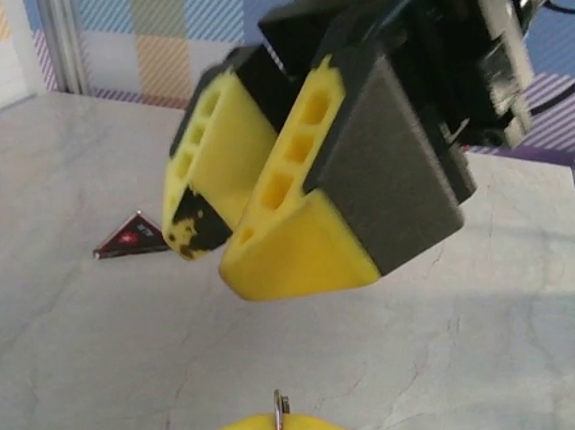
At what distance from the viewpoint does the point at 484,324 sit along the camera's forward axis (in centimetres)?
35.1

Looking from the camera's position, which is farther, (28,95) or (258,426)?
(28,95)

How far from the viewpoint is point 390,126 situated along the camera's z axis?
12.8 centimetres

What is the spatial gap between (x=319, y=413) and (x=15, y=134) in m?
0.535

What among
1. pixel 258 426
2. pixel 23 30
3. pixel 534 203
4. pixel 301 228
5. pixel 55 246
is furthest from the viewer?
pixel 23 30

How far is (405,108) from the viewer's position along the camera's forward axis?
12.9cm

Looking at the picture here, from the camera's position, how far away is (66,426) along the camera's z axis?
10.77 inches

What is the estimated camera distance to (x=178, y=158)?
184mm

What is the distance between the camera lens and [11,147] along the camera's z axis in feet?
1.949

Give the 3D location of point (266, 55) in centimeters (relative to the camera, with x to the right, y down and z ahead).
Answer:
(-0.7, -5.5, 18.2)

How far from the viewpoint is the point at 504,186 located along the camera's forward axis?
0.528m

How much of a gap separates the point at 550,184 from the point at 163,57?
54.9 centimetres

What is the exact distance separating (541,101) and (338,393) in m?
0.485

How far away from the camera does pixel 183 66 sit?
768 mm

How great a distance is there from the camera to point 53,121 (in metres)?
0.667

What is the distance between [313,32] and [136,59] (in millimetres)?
689

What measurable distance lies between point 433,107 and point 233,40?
622 mm

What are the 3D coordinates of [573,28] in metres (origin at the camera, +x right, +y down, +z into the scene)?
(0.315, -0.205, 0.587)

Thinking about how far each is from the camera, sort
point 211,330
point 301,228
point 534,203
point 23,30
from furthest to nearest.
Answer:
point 23,30, point 534,203, point 211,330, point 301,228

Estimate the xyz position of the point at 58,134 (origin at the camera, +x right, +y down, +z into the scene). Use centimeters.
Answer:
(-28.0, -9.8, 63.2)

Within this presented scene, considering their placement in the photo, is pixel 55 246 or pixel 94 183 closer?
pixel 55 246

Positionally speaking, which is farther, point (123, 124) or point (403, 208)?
point (123, 124)

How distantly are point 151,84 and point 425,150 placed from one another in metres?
0.731
